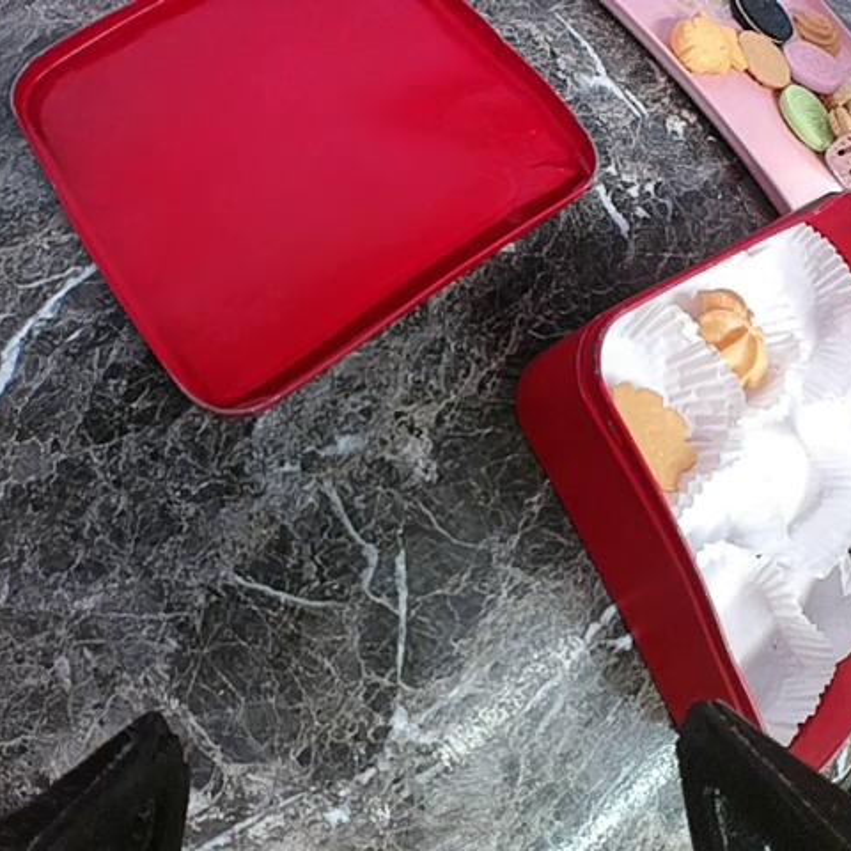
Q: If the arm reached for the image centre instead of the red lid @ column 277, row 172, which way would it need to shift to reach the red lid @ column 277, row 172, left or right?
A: left
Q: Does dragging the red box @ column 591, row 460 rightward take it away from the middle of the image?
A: yes
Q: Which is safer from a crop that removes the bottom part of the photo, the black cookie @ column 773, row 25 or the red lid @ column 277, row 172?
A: the black cookie
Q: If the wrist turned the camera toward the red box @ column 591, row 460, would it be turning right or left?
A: right
